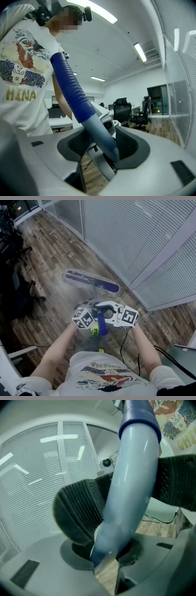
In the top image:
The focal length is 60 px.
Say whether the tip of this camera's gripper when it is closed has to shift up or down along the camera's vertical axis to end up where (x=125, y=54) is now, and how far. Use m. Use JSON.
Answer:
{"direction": "up", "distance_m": 2.602}

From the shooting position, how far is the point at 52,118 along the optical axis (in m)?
1.32

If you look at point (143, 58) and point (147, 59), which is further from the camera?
point (147, 59)

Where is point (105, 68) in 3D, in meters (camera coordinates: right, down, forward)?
(0.506, -2.268, 4.047)

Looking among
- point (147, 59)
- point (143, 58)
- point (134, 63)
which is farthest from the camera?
point (134, 63)

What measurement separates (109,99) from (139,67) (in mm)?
3892

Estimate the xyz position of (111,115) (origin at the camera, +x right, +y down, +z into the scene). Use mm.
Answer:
(392, 510, 1612)

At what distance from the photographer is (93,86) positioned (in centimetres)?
579.3

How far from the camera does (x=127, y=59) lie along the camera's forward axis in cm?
306.4

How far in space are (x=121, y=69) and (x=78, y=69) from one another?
3.34 metres

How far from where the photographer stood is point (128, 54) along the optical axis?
8.567 feet

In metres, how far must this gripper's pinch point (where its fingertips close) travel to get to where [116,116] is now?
1.52

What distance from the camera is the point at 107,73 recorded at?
4.74m

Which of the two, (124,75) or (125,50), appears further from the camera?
(124,75)

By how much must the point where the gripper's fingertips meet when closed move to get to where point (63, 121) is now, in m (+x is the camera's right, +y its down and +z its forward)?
(-0.722, 0.430, 0.968)

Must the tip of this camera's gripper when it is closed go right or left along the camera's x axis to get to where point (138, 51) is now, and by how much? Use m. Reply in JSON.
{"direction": "right", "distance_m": 1.555}

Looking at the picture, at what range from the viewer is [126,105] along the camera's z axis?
127.4cm

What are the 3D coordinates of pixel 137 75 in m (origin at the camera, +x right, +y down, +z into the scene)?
(2.808, -1.601, 3.453)

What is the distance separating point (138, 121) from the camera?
150.8 cm

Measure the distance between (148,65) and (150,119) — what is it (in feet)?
10.70

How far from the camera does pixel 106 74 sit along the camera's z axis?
197.33 inches

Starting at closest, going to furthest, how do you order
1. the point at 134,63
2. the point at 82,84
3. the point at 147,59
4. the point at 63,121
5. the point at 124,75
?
1. the point at 63,121
2. the point at 147,59
3. the point at 134,63
4. the point at 124,75
5. the point at 82,84

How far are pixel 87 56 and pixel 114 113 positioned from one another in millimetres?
3318

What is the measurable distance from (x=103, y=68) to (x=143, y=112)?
385.1 centimetres

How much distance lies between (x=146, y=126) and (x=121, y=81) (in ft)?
12.62

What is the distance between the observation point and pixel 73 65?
3.55m
